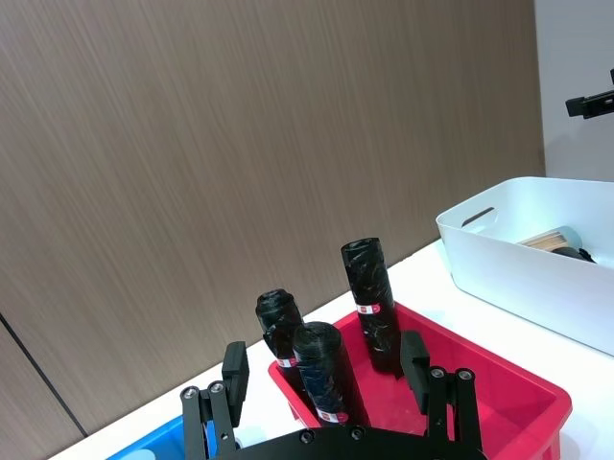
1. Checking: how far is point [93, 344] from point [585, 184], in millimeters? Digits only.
702
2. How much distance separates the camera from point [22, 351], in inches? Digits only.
17.9
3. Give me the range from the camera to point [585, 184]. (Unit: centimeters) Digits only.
52.3
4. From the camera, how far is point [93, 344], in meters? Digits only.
0.489
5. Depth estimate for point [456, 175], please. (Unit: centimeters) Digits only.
73.1
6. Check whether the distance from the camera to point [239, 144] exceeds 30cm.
yep
